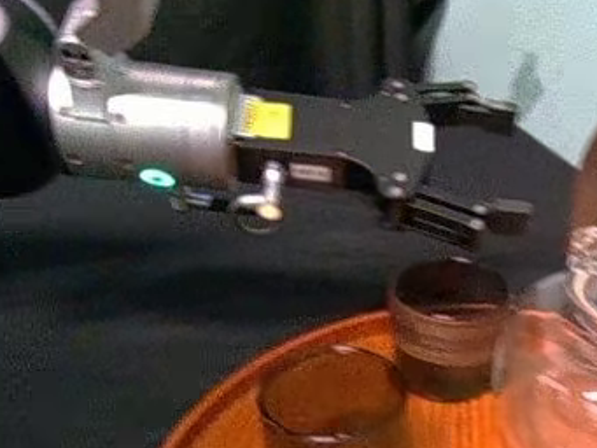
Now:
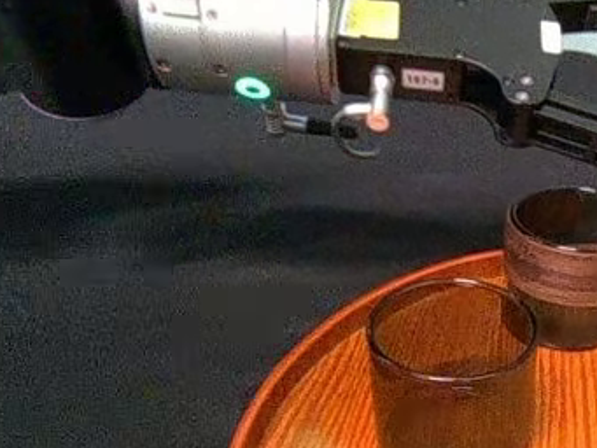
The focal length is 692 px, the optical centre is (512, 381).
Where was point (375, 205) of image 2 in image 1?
[279, 264]
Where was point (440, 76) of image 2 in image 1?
[324, 169]
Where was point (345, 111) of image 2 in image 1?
[241, 200]
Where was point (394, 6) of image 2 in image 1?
[286, 108]
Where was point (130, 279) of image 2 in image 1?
[40, 338]
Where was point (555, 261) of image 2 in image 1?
[431, 328]
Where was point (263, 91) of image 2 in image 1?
[166, 180]
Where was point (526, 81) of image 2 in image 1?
[399, 177]
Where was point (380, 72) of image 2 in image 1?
[272, 167]
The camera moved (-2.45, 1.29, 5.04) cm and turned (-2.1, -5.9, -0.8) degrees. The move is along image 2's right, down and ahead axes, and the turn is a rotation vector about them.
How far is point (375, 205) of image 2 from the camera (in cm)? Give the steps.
Match in image 1: (279, 264)
Lens distortion: small
With the camera's turn undone = (279, 264) rotated by (2.1, 5.9, 0.8) degrees = (356, 239)
Disparity in y = 239 − 205 = 34 px
Pixels from centre = 239 − 381 = -142 px
Depth = (focal length × move down − pixels from centre × move ahead) / disparity = (692 × 1.29 − (-142) × 5.04) / 34 = (892.68 − (-715.68)) / 34 = 1608.36 / 34 = 47.3 cm
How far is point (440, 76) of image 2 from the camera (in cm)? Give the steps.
Match in image 1: (324, 169)
Lens distortion: small
With the camera's turn undone = (324, 169) rotated by (2.1, 5.9, 0.8) degrees = (400, 144)
Disparity in y = 144 − 76 = 68 px
Pixels from centre = 144 − 381 = -237 px
Depth = (focal length × move down − pixels from centre × move ahead) / disparity = (692 × 1.29 − (-237) × 5.04) / 68 = (892.68 − (-1194.48)) / 68 = 2087.16 / 68 = 30.7 cm
